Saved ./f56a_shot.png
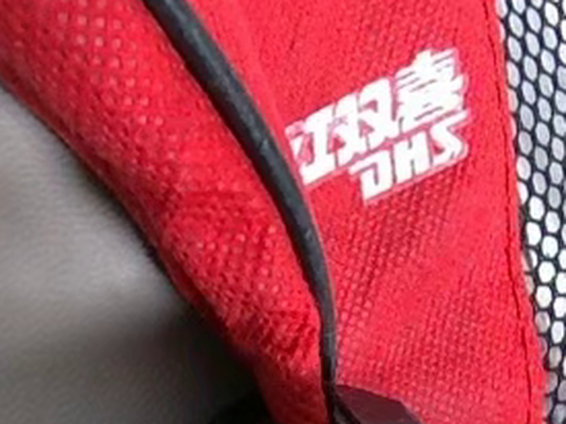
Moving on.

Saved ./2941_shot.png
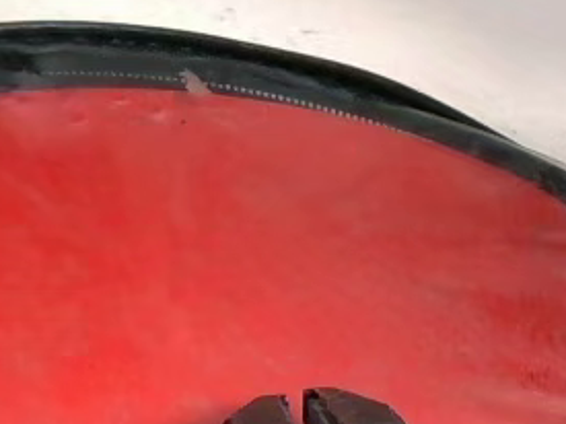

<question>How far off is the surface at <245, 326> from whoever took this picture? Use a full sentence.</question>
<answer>From where the picture was taken, the surface at <245, 326> is about 12.1 centimeters away.</answer>
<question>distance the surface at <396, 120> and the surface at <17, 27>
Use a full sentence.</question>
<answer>The estimated distance from the surface at <17, 27> to the surface at <396, 120> is 7.4 centimeters.</answer>
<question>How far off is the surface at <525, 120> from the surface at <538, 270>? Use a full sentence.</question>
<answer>From the surface at <538, 270> to the surface at <525, 120> it is 7.8 centimeters.</answer>
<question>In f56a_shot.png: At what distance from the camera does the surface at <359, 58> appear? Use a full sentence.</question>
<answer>The distance from the camera to the surface at <359, 58> is 10.9 centimeters.</answer>
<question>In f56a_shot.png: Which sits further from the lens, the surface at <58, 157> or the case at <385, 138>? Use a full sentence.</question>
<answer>Comparing the surface at <58, 157> and the case at <385, 138>, the more distant object is the case at <385, 138>.</answer>
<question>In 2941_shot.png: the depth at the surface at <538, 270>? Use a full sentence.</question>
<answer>The depth of the surface at <538, 270> is 13.9 centimeters.</answer>
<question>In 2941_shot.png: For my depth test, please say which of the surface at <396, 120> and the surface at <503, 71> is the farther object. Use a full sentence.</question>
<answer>Out of the surface at <396, 120> and the surface at <503, 71>, the one further from the camera is the surface at <503, 71>.</answer>
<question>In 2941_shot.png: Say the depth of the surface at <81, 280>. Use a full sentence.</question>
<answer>The surface at <81, 280> is at a depth of 12.1 centimeters.</answer>
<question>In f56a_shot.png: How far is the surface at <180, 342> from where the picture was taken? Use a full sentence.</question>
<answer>Along the camera's viewing axis, the surface at <180, 342> is 9.3 centimeters out.</answer>
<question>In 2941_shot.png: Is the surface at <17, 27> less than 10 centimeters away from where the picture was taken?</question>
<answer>Nope.</answer>
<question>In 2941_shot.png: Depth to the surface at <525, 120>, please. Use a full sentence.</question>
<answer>The image puts the surface at <525, 120> at a depth of 20.8 centimeters.</answer>
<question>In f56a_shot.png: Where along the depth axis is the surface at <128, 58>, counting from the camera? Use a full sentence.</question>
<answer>From the lens, the surface at <128, 58> is about 7.2 centimeters away.</answer>
